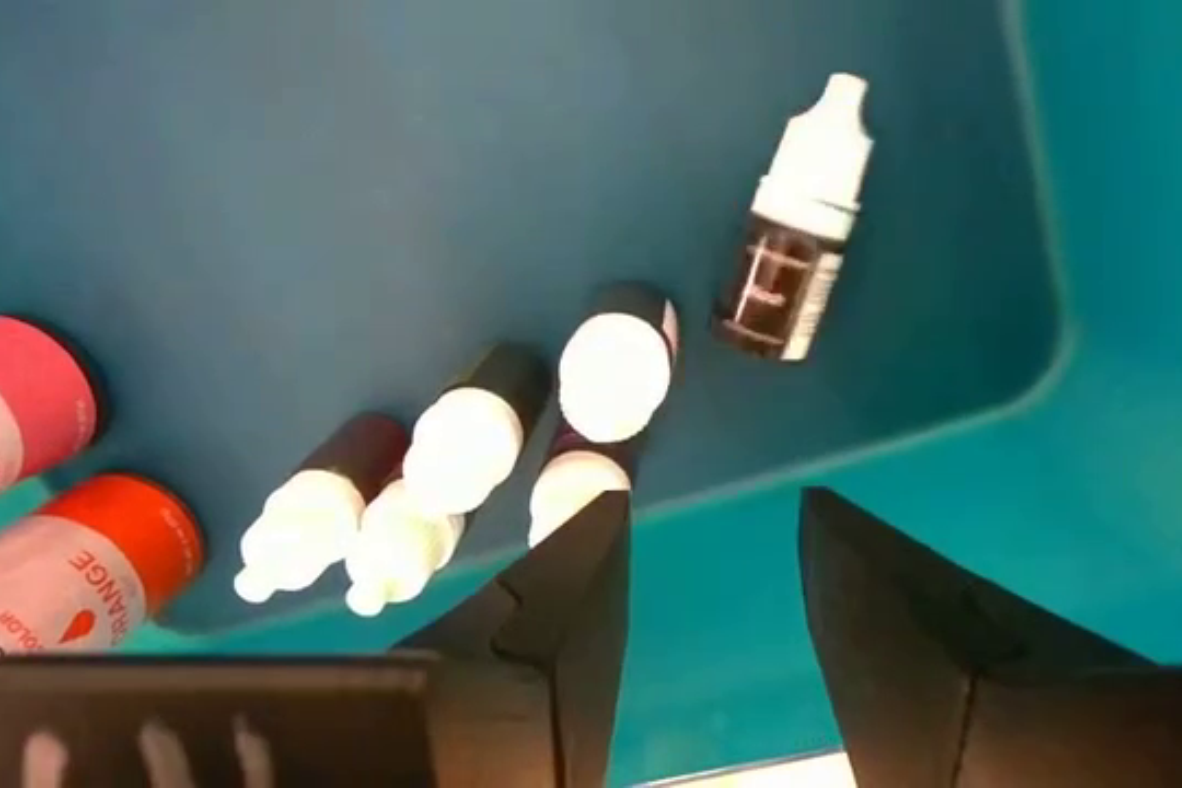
Q1. which way does the white cap at (403, 546) need to move to get to the small dark food coloring bottle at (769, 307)? left or right?
A1. Right

Q2. To get to the small dark food coloring bottle, what vertical direction in the photo does the white cap at (403, 546) need to move in?
A2. Up

Q3. Considering only width, is the small dark food coloring bottle too wide to pass between fingers opened to 3cm?
A3. No

